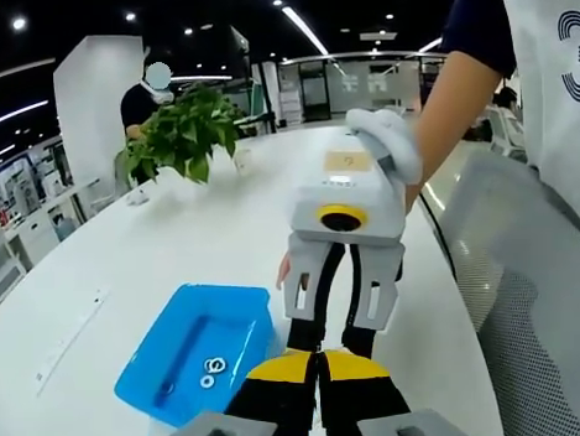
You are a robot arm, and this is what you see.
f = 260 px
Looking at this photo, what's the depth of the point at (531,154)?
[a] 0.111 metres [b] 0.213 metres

[b] 0.213 metres

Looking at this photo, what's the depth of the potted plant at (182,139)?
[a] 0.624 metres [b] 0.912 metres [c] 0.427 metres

[a] 0.624 metres

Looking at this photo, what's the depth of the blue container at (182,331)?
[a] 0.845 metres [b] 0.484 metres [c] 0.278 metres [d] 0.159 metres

[c] 0.278 metres

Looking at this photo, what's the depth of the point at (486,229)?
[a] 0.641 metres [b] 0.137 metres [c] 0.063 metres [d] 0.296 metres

[d] 0.296 metres

